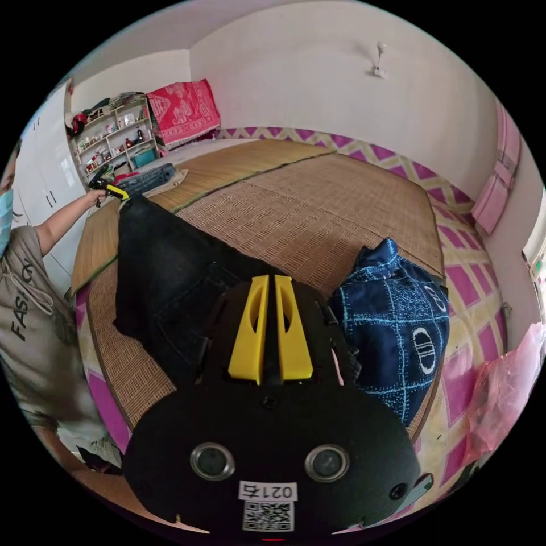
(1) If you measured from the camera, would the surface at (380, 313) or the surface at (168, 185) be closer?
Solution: The surface at (380, 313)
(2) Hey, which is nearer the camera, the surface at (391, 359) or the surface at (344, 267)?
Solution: The surface at (391, 359)
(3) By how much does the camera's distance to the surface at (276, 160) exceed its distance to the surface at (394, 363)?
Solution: 79.7 cm
